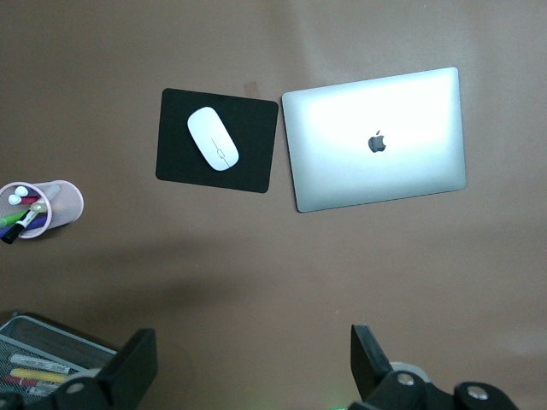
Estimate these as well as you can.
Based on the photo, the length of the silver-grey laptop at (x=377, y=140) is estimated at 30 cm.
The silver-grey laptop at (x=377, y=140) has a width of 21 cm.
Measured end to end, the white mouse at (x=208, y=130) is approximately 11 cm.
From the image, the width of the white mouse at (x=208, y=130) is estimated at 6 cm.
